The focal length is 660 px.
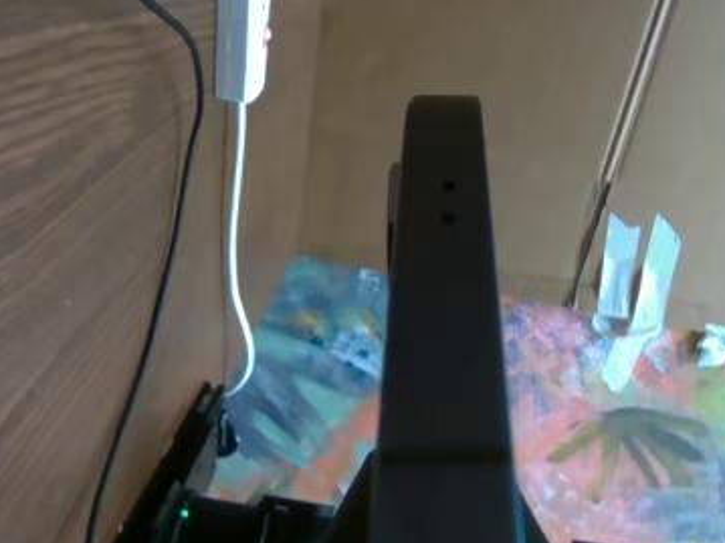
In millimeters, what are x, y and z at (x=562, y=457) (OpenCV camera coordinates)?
(377, 349, 1203)

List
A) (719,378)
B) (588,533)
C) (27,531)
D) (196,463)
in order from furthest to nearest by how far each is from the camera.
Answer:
(588,533) > (719,378) > (196,463) > (27,531)

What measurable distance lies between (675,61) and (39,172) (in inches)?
31.74

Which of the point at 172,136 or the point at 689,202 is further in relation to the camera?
the point at 689,202

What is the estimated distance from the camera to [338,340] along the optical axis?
45.25 inches

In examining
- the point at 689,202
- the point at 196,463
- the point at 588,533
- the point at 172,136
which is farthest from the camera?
the point at 588,533

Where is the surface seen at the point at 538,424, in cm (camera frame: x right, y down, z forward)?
(32.2, 28.0, 117.4)

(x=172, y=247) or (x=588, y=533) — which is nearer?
(x=172, y=247)

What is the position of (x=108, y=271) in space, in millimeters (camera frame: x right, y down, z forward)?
(-147, 0, 406)

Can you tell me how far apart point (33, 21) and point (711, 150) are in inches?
34.54

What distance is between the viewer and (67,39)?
314 mm

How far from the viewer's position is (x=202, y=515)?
0.53 meters

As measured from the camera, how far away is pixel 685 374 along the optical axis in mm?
1079

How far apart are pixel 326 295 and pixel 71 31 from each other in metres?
0.81

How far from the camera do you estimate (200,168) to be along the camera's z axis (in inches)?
20.60

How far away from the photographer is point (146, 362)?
1.624ft

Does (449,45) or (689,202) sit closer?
(449,45)

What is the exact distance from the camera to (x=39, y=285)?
1.102ft

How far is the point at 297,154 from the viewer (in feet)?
2.94

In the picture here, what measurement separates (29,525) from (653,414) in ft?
3.39

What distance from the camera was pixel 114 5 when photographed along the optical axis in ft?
1.14

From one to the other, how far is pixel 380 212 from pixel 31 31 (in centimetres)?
73.6

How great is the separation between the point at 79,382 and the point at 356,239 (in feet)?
2.17
